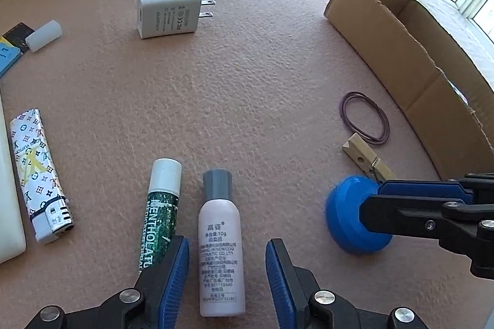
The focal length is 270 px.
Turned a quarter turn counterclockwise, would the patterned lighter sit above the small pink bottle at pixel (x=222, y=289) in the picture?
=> no
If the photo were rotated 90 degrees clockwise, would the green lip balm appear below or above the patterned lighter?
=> below
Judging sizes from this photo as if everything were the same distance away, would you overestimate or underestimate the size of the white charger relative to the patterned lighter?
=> underestimate
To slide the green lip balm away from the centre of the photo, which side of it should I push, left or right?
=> right
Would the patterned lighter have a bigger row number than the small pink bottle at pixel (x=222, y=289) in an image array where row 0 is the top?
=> no
